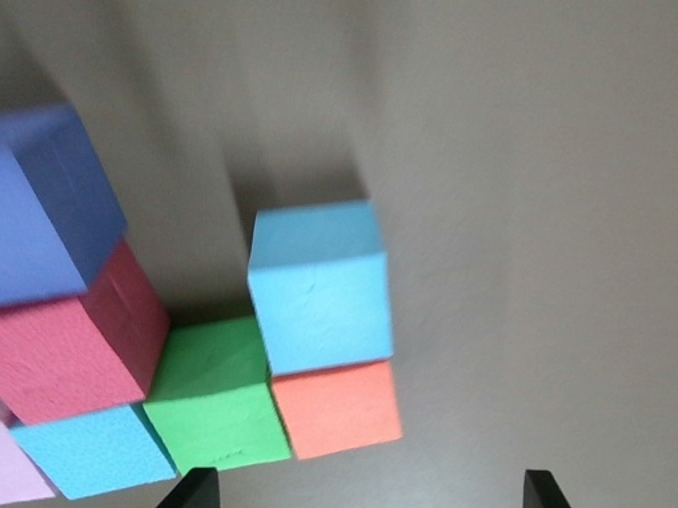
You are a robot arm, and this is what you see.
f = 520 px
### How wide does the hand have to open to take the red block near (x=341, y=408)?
roughly 5.9 centimeters

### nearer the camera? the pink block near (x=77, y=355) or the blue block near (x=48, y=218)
the blue block

